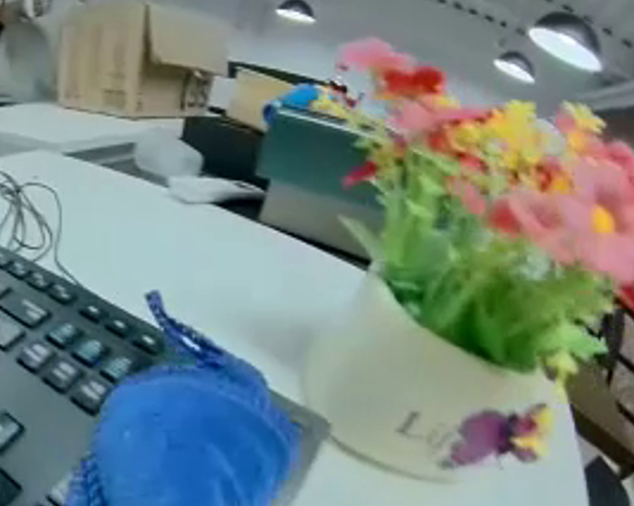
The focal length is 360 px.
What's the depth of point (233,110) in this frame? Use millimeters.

648 millimetres

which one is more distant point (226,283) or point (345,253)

point (345,253)

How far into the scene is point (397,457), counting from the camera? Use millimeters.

174 millimetres

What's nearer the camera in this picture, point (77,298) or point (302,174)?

point (77,298)

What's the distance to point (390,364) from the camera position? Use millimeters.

173 millimetres

